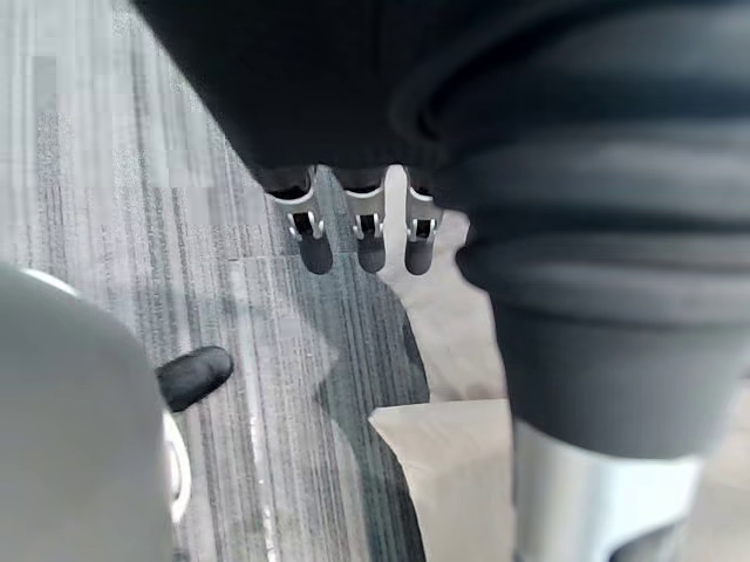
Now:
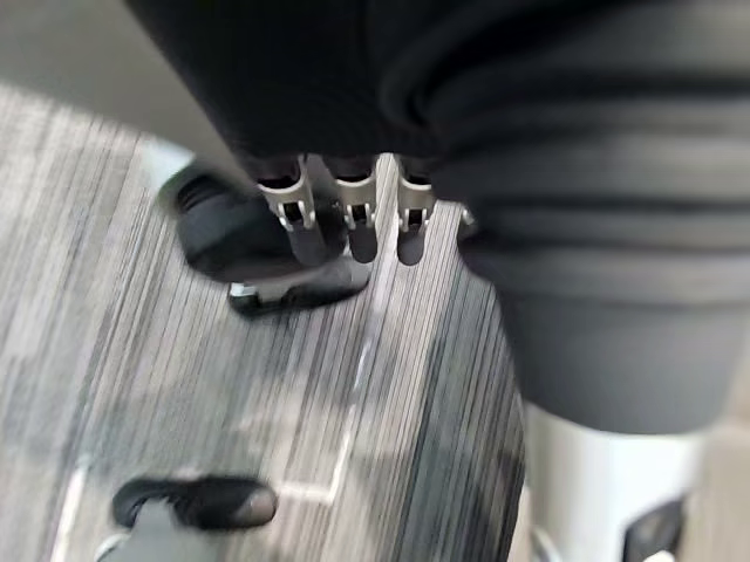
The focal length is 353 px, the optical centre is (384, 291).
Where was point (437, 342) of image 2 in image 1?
[319, 381]
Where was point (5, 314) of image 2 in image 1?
out of view
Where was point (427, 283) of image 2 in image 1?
[291, 335]
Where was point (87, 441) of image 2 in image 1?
out of view
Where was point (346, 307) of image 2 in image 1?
[224, 387]
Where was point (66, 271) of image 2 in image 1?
out of view
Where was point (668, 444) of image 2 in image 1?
on the gripper
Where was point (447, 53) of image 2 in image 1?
on the gripper
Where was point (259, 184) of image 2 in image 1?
on the gripper
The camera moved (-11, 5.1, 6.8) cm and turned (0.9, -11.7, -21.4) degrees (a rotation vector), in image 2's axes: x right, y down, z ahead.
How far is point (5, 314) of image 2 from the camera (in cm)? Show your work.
In image 1: out of view, so can't triangulate
Estimated depth ~ 42.8 cm
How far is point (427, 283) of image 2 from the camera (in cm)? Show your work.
In image 1: (291, 335)
Lens distortion: small
Corrected for the turn = (291, 335) rotated by (-0.9, 11.7, 21.4) degrees = (353, 316)
Parallax in x = 353 - 427 = -74 px
Pixels from centre = 353 - 384 = -31 px
Depth = (focal length * move right - pixels from centre * move ahead) / parallax = (353 * (-11) - (-31) * 6.8) / (-74) = (-3883 - (-210.8)) / (-74) = -3672.2 / (-74) = 49.6 cm
